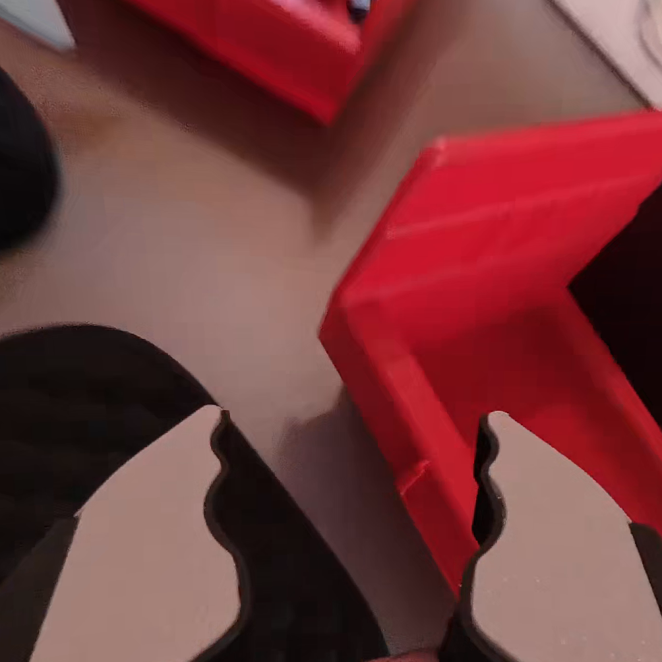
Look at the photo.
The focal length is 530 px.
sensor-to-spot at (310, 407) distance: 8.4 inches
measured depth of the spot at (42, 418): 6.5 inches
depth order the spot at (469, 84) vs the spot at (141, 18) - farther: the spot at (469, 84)
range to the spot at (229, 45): 11.2 inches
